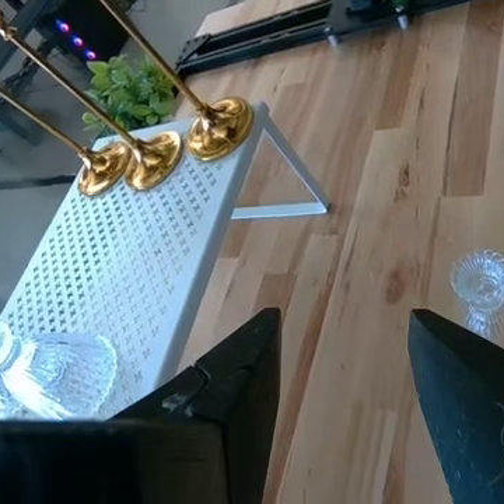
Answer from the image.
### Is the tall brass candle holder at pixel (160,151) over to the left of my hand?
[1] Yes
[2] No
[1] Yes

### is the gold candle stick holder at pixel (221,126) on the left or right of the robot's hand in this shot?
[1] right
[2] left
[2] left

### Does a forward move of 20 centimeters leave the gripper's fingertips short of the tall brass candle holder at pixel (160,151)?
[1] No
[2] Yes
[2] Yes

### Would the fingertips stop short of being level with the gold candle stick holder at pixel (221,126) if the gripper moved 60 centimeters the way it points?
[1] No
[2] Yes
[1] No

